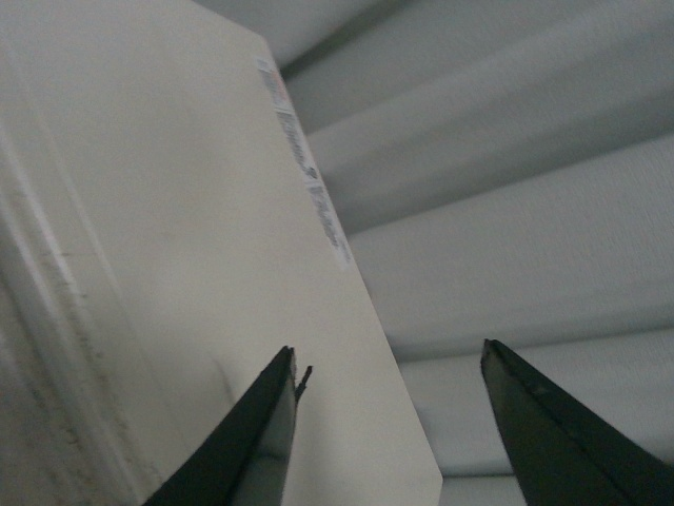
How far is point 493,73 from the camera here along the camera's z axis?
8.91 inches

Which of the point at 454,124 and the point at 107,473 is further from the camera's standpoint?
the point at 454,124

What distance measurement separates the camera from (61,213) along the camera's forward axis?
11.8cm

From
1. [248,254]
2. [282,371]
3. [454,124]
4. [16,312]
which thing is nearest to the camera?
[282,371]

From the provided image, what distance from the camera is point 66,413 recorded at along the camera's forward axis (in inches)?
4.57

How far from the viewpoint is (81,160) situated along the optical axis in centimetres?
12.9

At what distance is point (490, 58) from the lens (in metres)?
0.22

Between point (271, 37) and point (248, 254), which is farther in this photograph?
point (271, 37)

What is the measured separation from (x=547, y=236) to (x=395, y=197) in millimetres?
100

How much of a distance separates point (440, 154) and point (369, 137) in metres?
0.05

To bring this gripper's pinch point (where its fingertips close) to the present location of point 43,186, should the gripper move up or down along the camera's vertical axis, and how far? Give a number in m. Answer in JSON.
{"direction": "up", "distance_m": 0.043}

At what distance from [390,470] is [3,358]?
0.21 metres

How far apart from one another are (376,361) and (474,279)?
0.271 ft

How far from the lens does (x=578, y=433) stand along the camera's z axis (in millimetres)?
69

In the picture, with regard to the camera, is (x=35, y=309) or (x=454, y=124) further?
(x=454, y=124)

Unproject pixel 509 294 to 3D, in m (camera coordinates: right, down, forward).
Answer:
(0.106, 0.022, 0.258)

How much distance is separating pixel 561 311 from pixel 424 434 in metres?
0.14

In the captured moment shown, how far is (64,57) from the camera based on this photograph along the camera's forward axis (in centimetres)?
13.6

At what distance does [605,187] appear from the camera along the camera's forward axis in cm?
22.4

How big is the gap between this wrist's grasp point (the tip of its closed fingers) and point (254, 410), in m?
0.03

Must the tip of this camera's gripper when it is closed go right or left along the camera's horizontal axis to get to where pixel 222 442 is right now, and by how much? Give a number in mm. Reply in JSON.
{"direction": "left", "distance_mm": 27}

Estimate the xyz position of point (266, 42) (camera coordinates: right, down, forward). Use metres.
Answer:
(-0.048, -0.148, 0.286)

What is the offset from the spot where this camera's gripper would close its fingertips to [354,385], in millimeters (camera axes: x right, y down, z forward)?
(2, 51, 141)

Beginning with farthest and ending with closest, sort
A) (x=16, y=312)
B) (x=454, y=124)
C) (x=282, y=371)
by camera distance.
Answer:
(x=454, y=124), (x=16, y=312), (x=282, y=371)

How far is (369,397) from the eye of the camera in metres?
0.25

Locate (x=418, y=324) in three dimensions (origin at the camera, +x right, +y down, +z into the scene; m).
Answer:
(0.056, 0.046, 0.293)

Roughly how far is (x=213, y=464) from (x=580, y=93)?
253 millimetres
